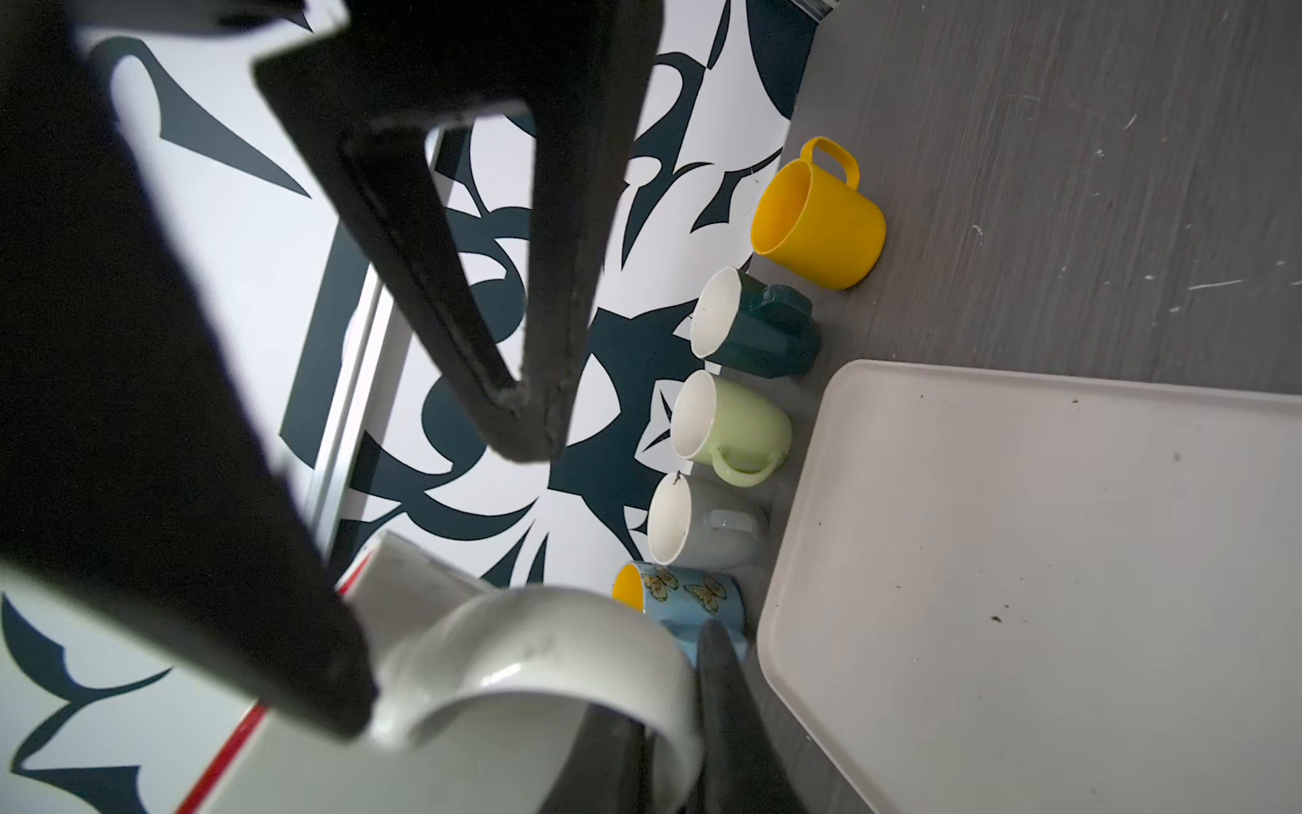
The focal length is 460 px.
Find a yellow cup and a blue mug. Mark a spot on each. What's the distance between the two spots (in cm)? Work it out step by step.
Yellow cup: pixel (820, 227), depth ~ 38.3 cm
Blue mug: pixel (684, 597), depth ~ 43.0 cm
Offset across the image ~ 33.1 cm
Depth offset = 43.0 - 38.3 = 4.7 cm
Straight-line distance = sqrt(offset across the image**2 + depth offset**2) = sqrt(33.1**2 + 4.7**2) = 33.4 cm
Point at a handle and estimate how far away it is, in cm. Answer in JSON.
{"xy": [743, 479], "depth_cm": 42.4}
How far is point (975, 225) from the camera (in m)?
0.34
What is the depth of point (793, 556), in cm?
41.1
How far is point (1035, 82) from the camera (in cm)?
33.3
